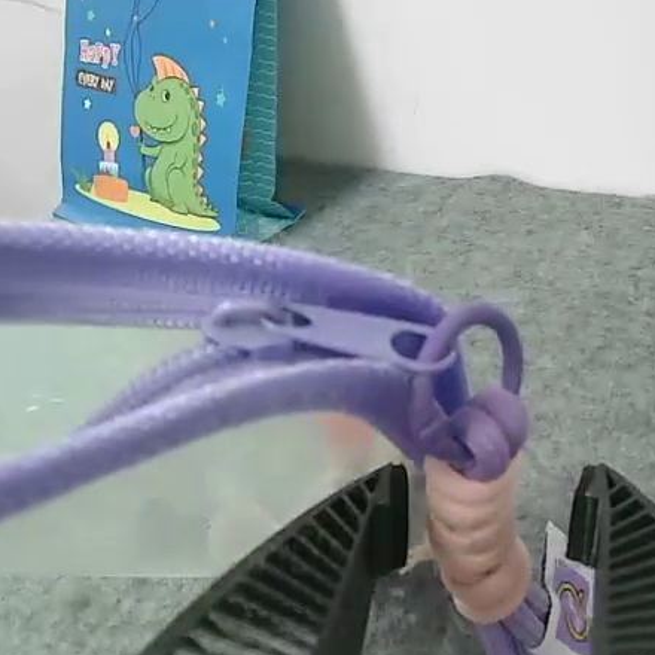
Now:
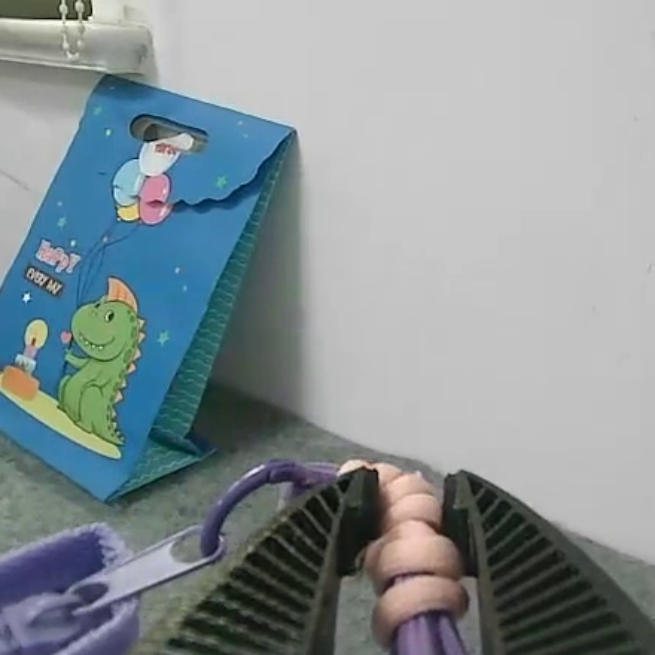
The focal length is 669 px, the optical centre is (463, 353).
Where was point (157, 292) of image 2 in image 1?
[203, 56]
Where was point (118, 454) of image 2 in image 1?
[217, 226]
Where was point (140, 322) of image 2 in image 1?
[195, 91]
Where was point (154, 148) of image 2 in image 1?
out of view
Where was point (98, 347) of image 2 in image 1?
[166, 130]
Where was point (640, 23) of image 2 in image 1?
out of view
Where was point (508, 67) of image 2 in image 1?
out of view
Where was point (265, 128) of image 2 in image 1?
out of view
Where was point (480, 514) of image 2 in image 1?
on the gripper
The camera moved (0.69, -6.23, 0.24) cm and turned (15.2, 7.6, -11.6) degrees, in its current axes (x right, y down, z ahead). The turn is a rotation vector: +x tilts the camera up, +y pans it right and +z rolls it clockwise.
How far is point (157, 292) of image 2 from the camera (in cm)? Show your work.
Same point in image 1: (203, 56)
Lens distortion: small
Without the rotation = (203, 56) rotated by (-15.2, -7.6, 11.6) degrees = (171, 187)
Disparity in y = 187 - 292 = -105 px
Pixels from centre = 187 - 353 = -166 px
Depth = (focal length * move down - pixels from centre * move ahead) / disparity = (669 * (-6.23) - (-166) * 0.24) / (-105) = (-4167.87 - (-39.84)) / (-105) = -4128.03 / (-105) = 39.3 cm
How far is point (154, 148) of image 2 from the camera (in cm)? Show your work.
Same point in image 1: out of view, so can't triangulate
Depth ≈ 41.7 cm
